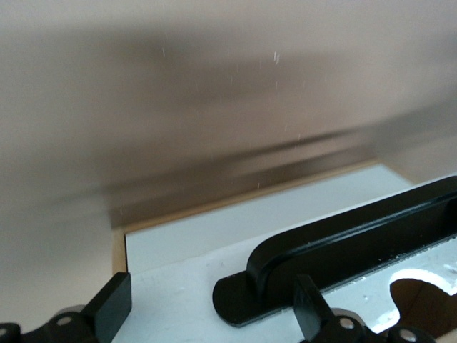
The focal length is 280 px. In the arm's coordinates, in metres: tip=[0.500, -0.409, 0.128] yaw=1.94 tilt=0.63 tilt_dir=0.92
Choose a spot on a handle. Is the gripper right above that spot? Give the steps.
Handle: at (342, 246)
Spot straight below the gripper: (169, 164)
Offset right in the image ≈ 0.086 m
Offset up in the image ≈ 0.002 m
Image right, in the arm's axes = (cos(yaw), sin(yaw)) = (cos(1.94), sin(1.94)) = (-0.361, 0.933)
Image up, in the arm's axes = (-sin(yaw), cos(yaw)) = (-0.933, -0.361)
Move = offset right · image right + offset up · image up = 0.086 · (-0.361, 0.933) + 0.002 · (-0.933, -0.361) = (-0.033, 0.080) m
Goal = tip + move = (0.500, -0.409) + (-0.033, 0.080) = (0.467, -0.329) m
Distance to move = √((-0.033)² + 0.080²) = 0.087 m
Lined up (within 0.02 m)? 0.087 ≥ 0.02, so no
